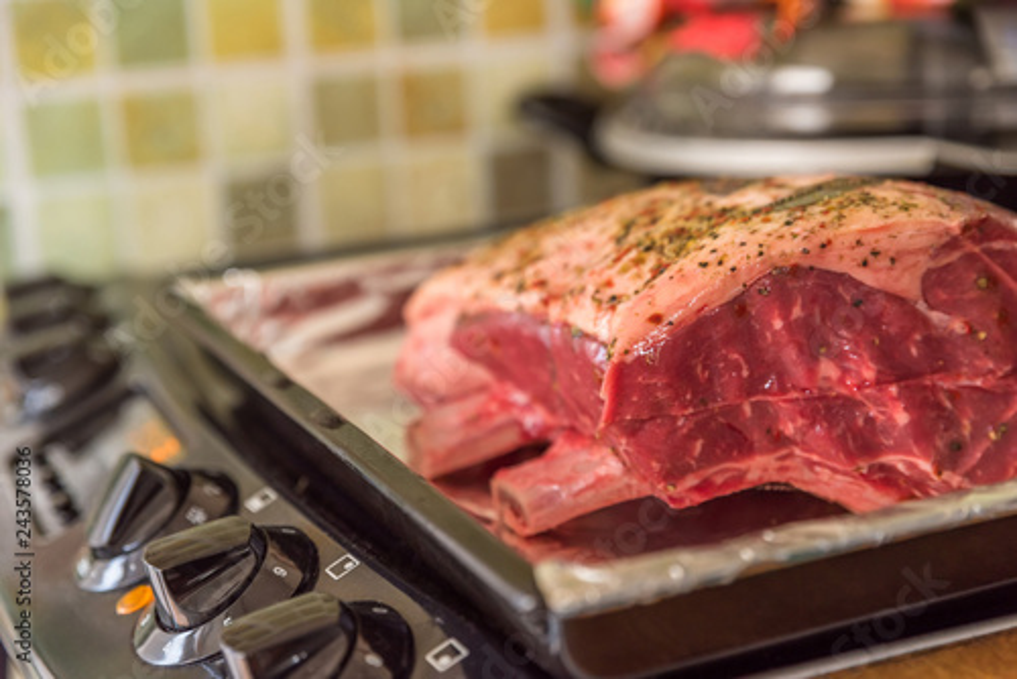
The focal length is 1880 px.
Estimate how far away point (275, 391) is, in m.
0.48
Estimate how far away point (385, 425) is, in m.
0.52
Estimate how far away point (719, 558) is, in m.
0.40
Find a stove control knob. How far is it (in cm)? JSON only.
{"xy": [216, 584], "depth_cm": 43.3}
